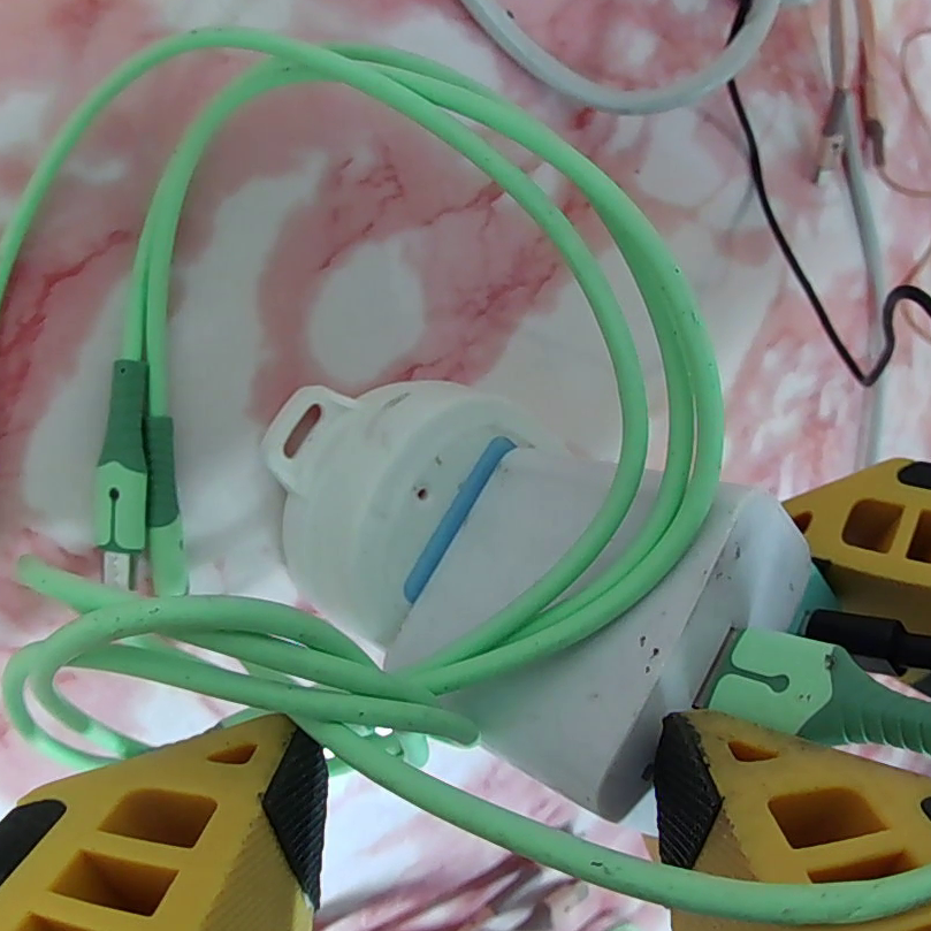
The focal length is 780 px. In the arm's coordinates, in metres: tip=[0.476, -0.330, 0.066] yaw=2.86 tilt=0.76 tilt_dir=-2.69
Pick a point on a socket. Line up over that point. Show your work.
Socket: at (585, 710)
Going straight down, the gripper lands at: (444, 723)
Gap right in the image ≈ 0.014 m
Gap up in the image ≈ 0.002 m
Image right, in the arm's axes = (cos(yaw), sin(yaw)) = (cos(2.86), sin(2.86)) = (-0.961, 0.278)
Image up, in the arm's axes = (-sin(yaw), cos(yaw)) = (-0.278, -0.961)
Move = gap right * image right + gap up * image up = 0.014 * (-0.961, 0.278) + 0.002 * (-0.278, -0.961) = (-0.014, 0.002) m
Target = tip + move = (0.476, -0.330) + (-0.014, 0.002) = (0.462, -0.328) m
Length of the move = sqrt((-0.014)^2 + 0.002^2) = 0.014 m
Lined up before the move (within 0.02 m)? 0.014 < 0.02, so yes
